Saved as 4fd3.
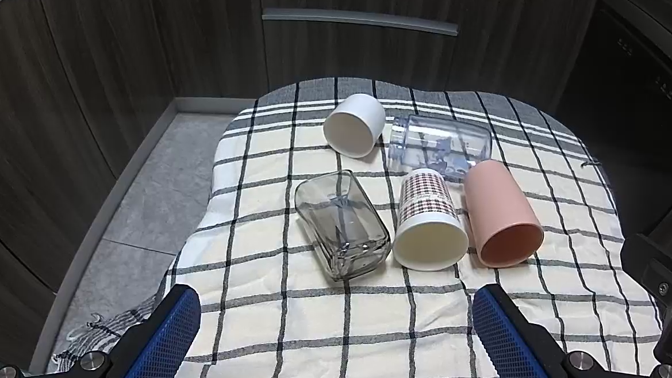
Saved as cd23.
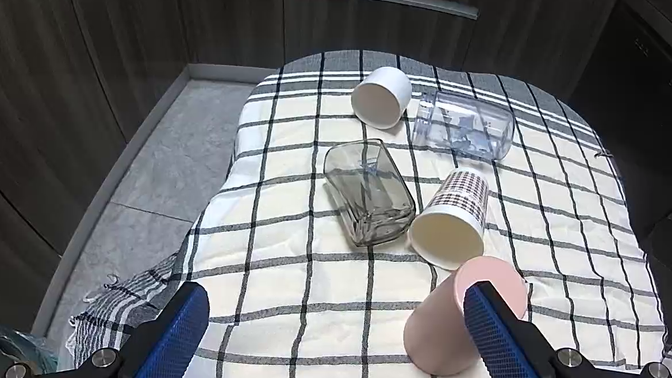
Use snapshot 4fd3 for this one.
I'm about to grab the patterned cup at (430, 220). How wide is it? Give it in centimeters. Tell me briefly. Around 6.3cm across.
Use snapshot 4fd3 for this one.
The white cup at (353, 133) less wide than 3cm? no
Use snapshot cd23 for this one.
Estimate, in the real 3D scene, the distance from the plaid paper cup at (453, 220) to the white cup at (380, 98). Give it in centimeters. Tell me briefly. About 19.2cm apart.
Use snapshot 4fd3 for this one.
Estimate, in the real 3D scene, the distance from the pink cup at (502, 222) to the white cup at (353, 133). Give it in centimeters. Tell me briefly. ~20.7cm
